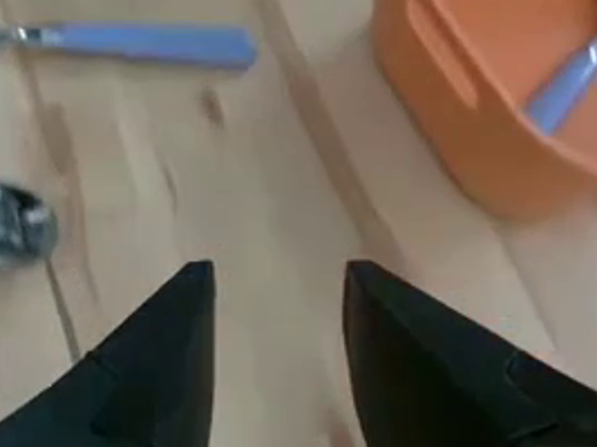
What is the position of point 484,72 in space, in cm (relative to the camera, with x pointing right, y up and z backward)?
(5.9, 4.9, -23.8)

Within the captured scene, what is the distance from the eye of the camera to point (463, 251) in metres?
0.302

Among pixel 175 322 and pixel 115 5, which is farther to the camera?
pixel 115 5

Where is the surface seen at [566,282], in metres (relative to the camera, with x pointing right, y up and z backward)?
(0.106, -0.023, -0.304)

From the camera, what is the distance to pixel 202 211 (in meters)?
0.291

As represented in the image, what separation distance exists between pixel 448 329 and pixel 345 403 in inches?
7.73

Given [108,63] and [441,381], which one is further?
[108,63]

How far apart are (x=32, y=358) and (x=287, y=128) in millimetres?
138

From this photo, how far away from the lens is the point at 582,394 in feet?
0.235

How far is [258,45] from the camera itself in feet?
1.058

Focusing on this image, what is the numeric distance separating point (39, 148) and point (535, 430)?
10.34 inches

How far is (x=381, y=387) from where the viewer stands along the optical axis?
9.2cm

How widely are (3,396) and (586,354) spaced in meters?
0.220

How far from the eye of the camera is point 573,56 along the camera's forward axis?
0.335m

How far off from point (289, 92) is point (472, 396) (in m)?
0.258

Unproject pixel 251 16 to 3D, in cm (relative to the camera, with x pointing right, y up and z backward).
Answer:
(-2.2, 9.5, -32.8)

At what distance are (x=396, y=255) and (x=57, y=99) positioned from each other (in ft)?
0.511

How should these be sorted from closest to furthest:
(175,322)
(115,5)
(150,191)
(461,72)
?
(175,322) → (461,72) → (150,191) → (115,5)

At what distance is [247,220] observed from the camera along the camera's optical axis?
0.293 meters

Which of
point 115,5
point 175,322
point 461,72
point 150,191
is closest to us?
point 175,322

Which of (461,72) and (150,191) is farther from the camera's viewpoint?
(150,191)

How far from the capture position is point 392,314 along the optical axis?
88mm

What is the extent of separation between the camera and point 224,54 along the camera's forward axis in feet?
1.026
